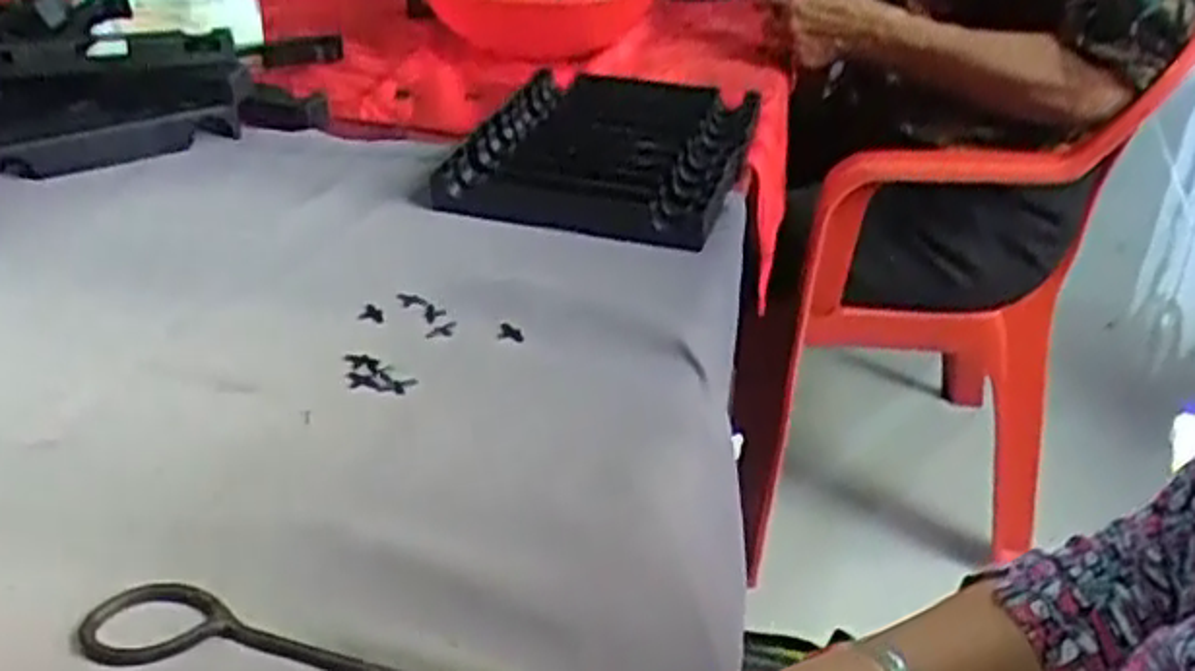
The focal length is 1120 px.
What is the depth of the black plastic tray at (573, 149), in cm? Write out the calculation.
Opposite edges: (455, 147), (737, 181)
Physical size ≈ 21.7 cm
Apparent size = √((737 − 455)² + (181 − 147)²) = 284 px
Distance from the camera = focal length × physical size / apparent size = 1120 × 21.7 / 284 = 85.6 cm
